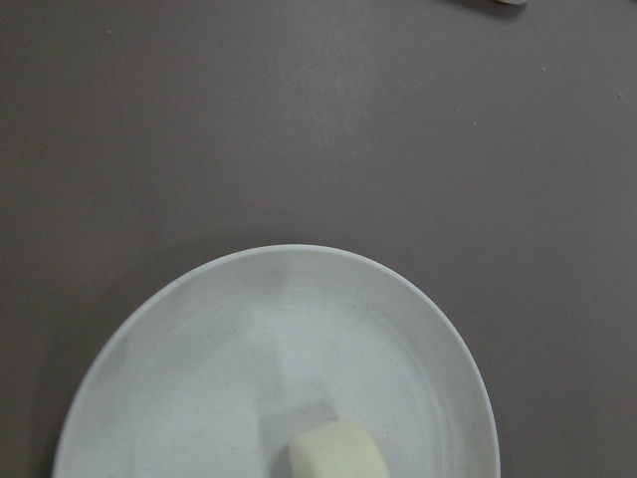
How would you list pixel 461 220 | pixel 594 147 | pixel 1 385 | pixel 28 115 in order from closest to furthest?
1. pixel 1 385
2. pixel 28 115
3. pixel 461 220
4. pixel 594 147

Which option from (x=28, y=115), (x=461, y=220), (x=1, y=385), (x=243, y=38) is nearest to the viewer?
(x=1, y=385)

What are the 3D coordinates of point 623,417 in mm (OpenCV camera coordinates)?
(196, 114, 297)

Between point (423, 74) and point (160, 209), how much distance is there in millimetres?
192

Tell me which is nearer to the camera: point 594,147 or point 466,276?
point 466,276

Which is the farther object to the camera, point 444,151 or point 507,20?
point 507,20

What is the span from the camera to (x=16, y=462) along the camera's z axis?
0.185 metres

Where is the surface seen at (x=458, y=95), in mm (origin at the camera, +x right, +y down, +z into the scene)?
(94, -99, 313)

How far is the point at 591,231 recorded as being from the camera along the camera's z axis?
1.072ft

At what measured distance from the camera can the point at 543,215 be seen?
31.4 cm

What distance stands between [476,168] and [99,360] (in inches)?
9.61

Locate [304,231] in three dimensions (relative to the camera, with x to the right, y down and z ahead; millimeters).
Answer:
(-8, -6, 251)

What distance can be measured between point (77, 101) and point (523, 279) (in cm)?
27.4

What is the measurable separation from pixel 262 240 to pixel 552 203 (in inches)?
8.20

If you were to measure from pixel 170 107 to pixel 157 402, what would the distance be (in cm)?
14.6

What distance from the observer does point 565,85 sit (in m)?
0.355

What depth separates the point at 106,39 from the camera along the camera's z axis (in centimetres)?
23.7

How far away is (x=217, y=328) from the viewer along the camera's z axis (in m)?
0.215

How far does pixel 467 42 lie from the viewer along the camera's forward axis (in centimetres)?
32.8

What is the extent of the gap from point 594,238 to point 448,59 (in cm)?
16.2

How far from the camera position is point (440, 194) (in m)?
0.288

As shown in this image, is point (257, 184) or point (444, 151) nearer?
point (257, 184)

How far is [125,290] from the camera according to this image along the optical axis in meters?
0.214
